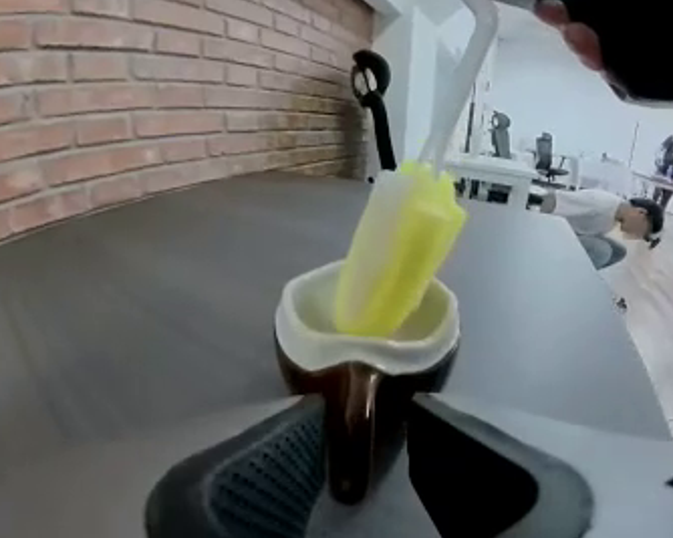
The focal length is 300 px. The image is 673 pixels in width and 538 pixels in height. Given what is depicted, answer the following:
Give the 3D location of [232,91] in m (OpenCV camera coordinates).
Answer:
(-0.273, -0.446, 0.690)

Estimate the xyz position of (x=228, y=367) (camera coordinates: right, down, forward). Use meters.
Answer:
(-0.073, 0.067, 0.200)

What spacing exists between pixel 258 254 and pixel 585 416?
0.34m

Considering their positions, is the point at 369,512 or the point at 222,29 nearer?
the point at 369,512

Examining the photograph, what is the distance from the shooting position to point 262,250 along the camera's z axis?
0.37m

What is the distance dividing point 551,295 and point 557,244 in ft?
0.63

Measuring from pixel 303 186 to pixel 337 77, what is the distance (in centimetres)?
66.0

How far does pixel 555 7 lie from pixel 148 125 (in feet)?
2.27

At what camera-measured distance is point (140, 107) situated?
1.688 ft

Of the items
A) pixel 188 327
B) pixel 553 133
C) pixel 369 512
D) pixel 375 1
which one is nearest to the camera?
pixel 369 512

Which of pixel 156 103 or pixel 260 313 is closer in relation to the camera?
pixel 260 313

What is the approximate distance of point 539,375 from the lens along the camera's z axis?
0.18 metres

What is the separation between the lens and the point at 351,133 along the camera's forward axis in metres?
1.25

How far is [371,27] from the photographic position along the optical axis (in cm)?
112.9

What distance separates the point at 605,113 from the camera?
354.1 centimetres

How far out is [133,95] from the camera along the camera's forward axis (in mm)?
496

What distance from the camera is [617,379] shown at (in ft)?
0.55

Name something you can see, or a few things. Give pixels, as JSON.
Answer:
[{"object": "cup", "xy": [309, 367]}]
